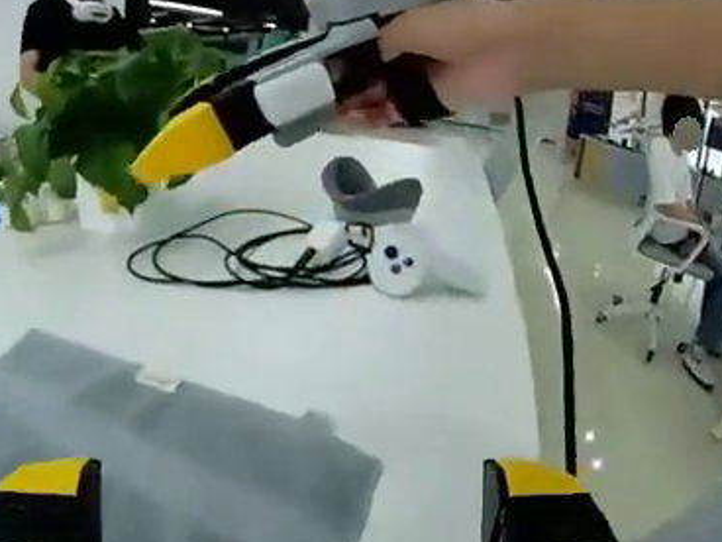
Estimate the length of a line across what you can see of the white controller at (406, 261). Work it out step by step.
Actual size ≈ 11.1 cm
Edge pixels: (367, 261), (465, 261)
Size in pixels = 465 - 367 = 98 px
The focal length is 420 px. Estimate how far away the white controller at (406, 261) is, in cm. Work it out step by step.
Depth = focal length × actual size / size in pixels = 420 × 11.1 / 98 = 47.6 cm
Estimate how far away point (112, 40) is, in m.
1.238
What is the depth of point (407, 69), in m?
0.208
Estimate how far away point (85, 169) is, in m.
0.450
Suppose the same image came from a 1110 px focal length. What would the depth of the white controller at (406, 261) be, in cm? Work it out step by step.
Depth = focal length × actual size / size in pixels = 1110 × 11.1 / 98 = 125.7 cm
